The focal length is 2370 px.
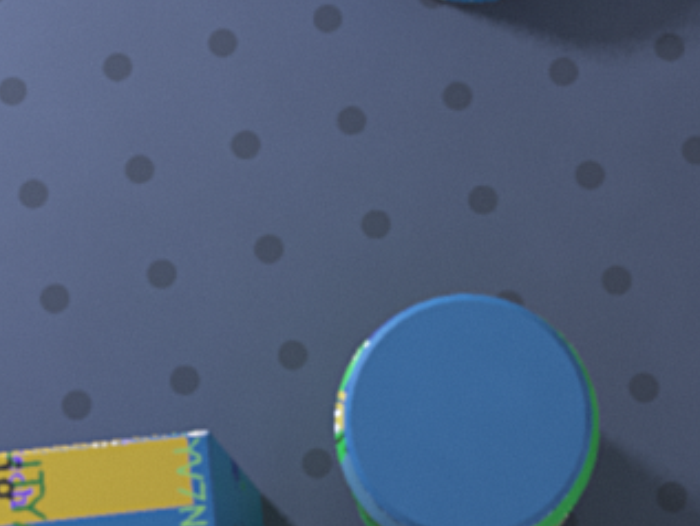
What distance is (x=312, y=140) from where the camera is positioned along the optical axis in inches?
31.48

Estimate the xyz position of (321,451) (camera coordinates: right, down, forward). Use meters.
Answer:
(-0.009, 0.062, 0.780)

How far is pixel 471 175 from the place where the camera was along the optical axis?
0.80 m

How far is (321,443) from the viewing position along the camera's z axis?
0.78 metres

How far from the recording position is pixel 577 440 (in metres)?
0.62

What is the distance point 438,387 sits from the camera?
628 mm

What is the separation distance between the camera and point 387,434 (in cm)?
62.6

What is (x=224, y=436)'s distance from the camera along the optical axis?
0.78 metres

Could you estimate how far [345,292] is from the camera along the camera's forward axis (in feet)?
2.59

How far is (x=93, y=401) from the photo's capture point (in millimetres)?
786
